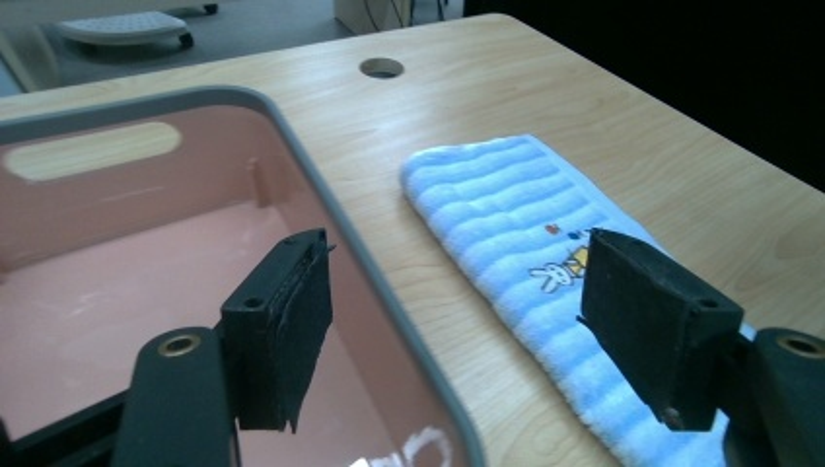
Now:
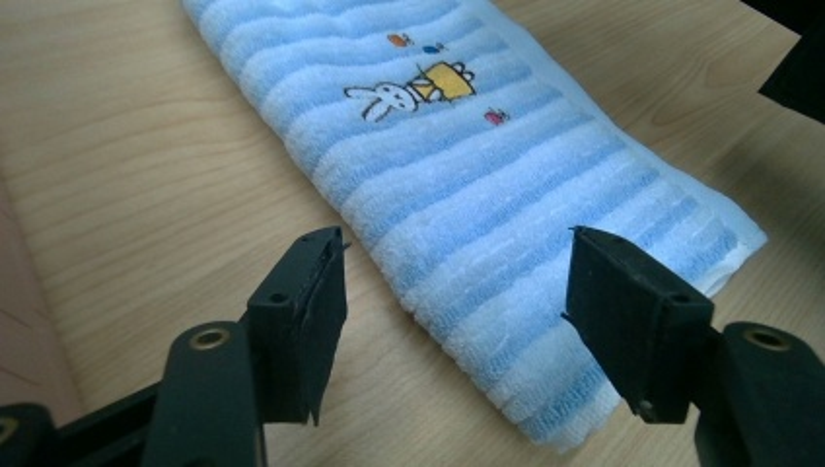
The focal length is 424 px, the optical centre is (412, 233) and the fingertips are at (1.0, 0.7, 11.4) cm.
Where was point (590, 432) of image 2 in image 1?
out of view
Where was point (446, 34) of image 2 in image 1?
[581, 223]
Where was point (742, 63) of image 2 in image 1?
[807, 236]
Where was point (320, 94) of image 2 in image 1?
[517, 276]
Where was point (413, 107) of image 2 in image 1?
[570, 282]
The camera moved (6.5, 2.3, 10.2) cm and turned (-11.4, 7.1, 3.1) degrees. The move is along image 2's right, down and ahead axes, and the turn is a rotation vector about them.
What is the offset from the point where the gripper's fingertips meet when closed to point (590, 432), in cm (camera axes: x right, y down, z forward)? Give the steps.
Match in image 1: out of view, so can't triangulate
Estimated depth: about 12.4 cm
Right of the camera = (x - centre x) * depth / focal length = (590 - 412) * 12.4 / 424 = 5.2 cm
Down from the camera = (y - centre y) * depth / focal length = (432 - 233) * 12.4 / 424 = 5.8 cm
From the fingertips = (right, down, depth) - fingertips = (5.2, 5.8, 12.4) - (1.0, 0.7, 11.4) = (4.2, 5.1, 1.0) cm
Would the fingertips close on that exact spot? no
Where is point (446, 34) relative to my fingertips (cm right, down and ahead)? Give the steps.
Match in image 1: (581, 223)
Lens distortion: small
Corrected for the turn = (581, 223) rotated by (11.4, -7.1, -3.1) degrees = (523, 131)
Parallax in y = 131 - 34 = 97 px
Pixels from centre = 131 - 233 = -102 px
Depth = (focal length * move down - pixels from centre * move ahead) / parallax = (424 * 2.3 - (-102) * 10.2) / 97 = (975.2 - (-1040.4)) / 97 = 2015.6 / 97 = 20.8 cm
Right of the camera = (x - centre x) * depth / focal length = (446 - 412) * 20.8 / 424 = 1.7 cm
Down from the camera = (y - centre y) * depth / focal length = (34 - 233) * 20.8 / 424 = -9.8 cm
From the fingertips = (right, down, depth) - fingertips = (1.7, -9.8, 20.8) - (1.0, 0.7, 11.4) = (0.7, -10.5, 9.4) cm
Would the fingertips close on that exact spot? no
